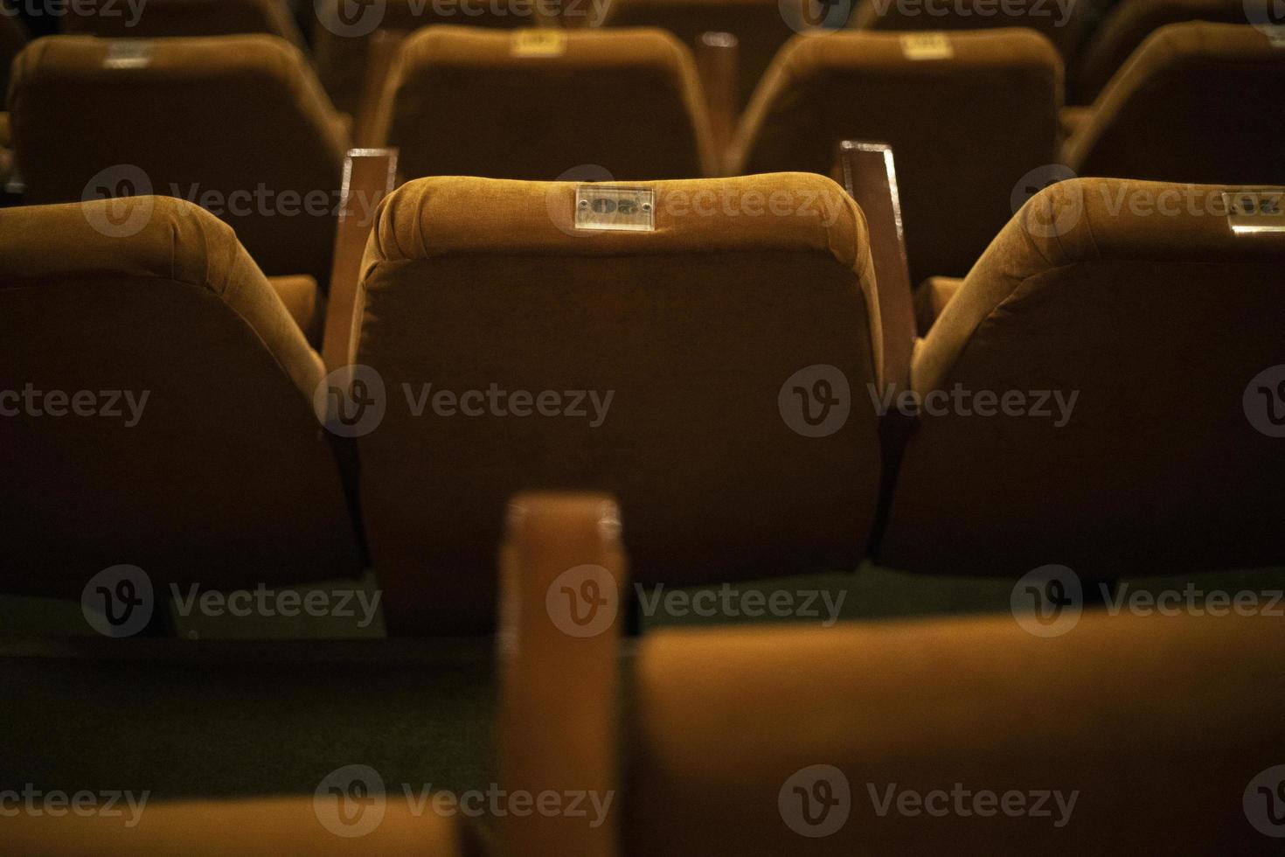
what is distance of the surface at (295, 519) to the camera
(in mm)
Answer:
Around 1154 mm
what is distance of the seat number tag at pixel (614, 208) to the camera
(in mm)
Answer:
Around 889 mm
What's the depth to the brown velvet seat at pixel (635, 347), in mm?
Answer:
Around 987 mm
I'd like the distance from the camera to the surface at (613, 101). (in mm)
Answer:
Around 1381 mm
What is the distance between the camera and the surface at (556, 546), in mm?
Answer:
Around 594 mm
Distance of the brown velvet seat at pixel (635, 347) relative to the seat number tag at pixel (614, 208), in mm?
Answer:
Around 146 mm
